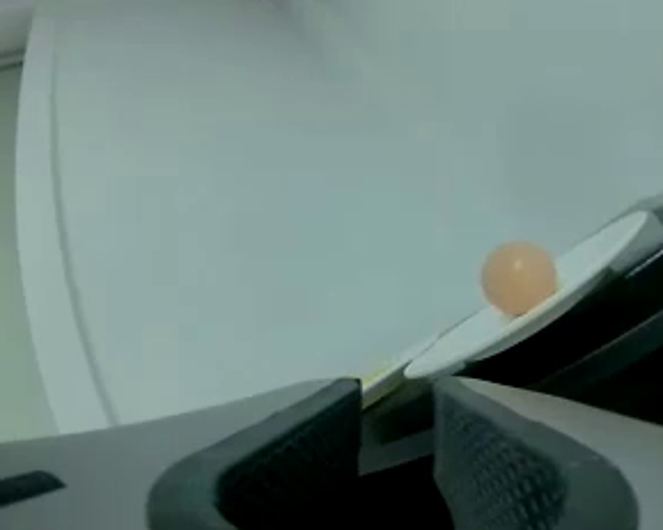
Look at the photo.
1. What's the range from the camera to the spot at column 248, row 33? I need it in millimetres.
1159mm
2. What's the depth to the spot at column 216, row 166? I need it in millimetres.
877mm
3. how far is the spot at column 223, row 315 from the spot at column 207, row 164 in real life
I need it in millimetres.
398mm
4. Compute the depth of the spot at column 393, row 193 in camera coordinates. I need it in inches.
38.6in
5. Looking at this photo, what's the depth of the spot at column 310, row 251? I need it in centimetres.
84.1cm
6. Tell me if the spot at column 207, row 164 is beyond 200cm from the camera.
no
